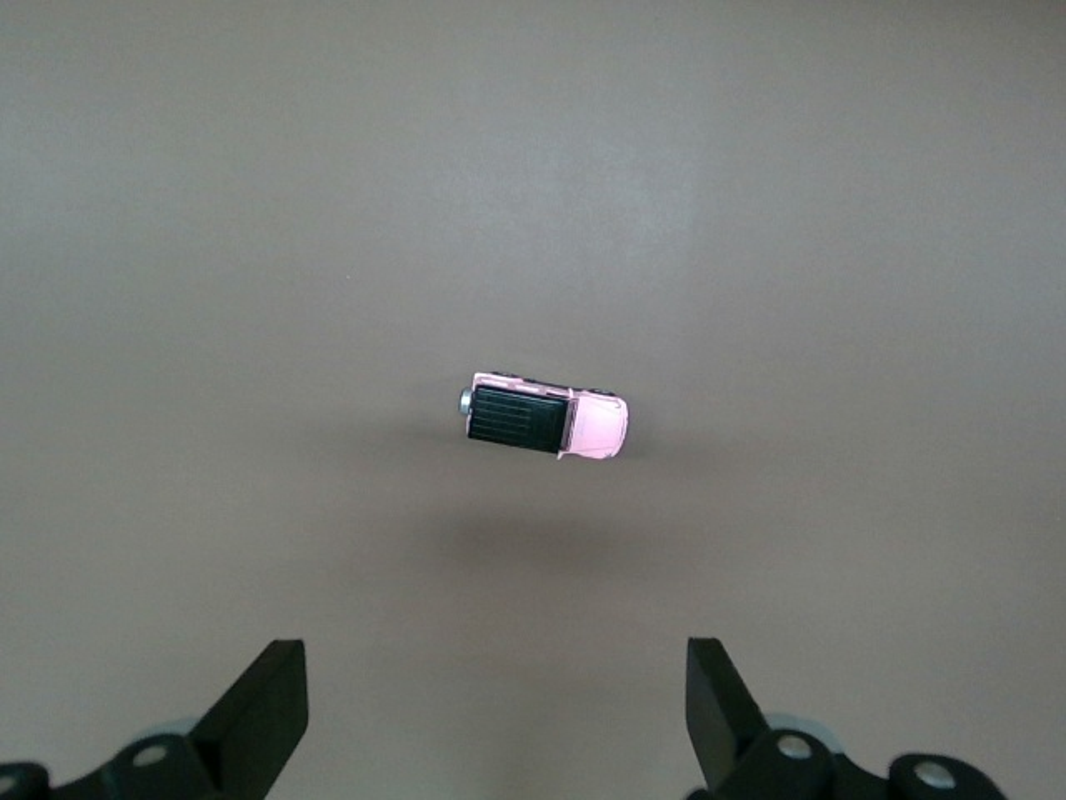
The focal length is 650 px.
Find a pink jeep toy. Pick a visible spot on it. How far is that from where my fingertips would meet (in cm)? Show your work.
Where the fingertips would meet: at (497, 651), depth ≈ 16.4 cm
Pink jeep toy: at (520, 412), depth ≈ 46.6 cm
Ahead = object depth - fingertip depth = 46.6 - 16.4 = 30.2 cm
Right of the fingertips ≈ -0.2 cm
Down from the fingertips ≈ -5.8 cm
Distance = √(ahead² + right² + down²) = √(30.2² + (-0.2)² + (-5.8)²) = 30.8 cm
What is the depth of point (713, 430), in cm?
52.7
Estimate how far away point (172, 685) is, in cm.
58.3
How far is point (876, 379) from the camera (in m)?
0.516
